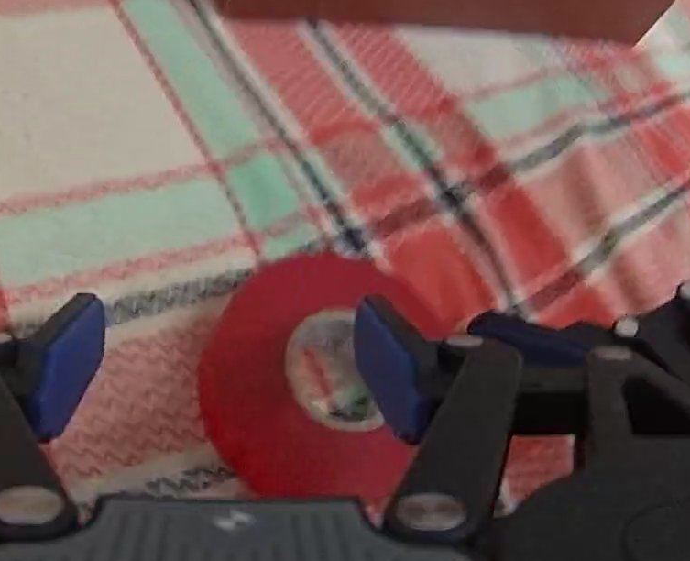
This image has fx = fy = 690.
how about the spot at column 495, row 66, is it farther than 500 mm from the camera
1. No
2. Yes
1
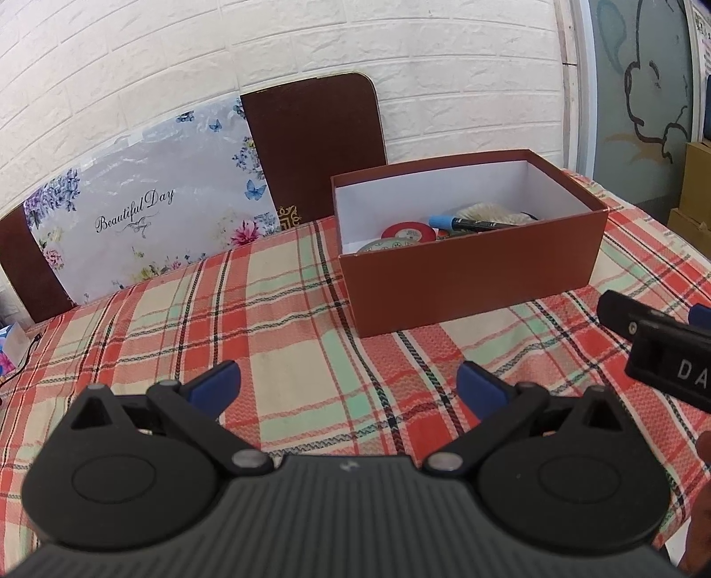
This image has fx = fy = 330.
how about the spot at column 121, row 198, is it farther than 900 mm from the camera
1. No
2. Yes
1
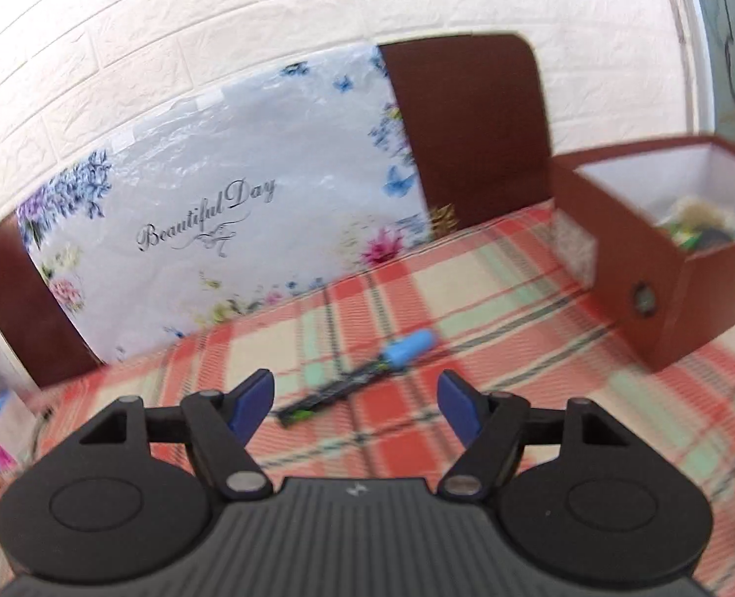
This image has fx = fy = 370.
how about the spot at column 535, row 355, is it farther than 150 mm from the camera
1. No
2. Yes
2
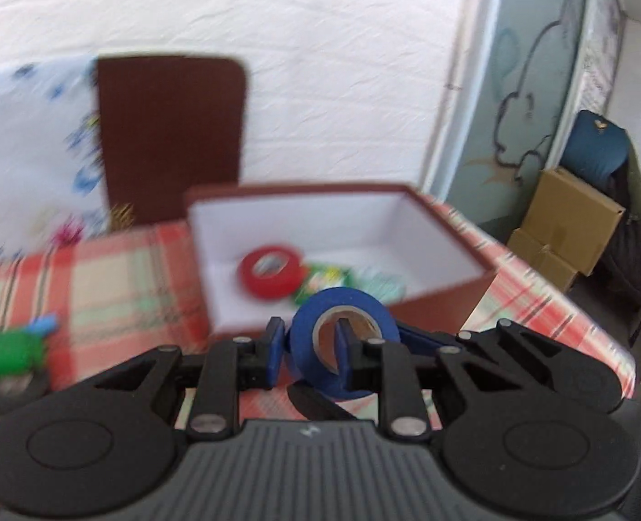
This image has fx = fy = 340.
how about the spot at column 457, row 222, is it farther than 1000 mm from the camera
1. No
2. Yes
1
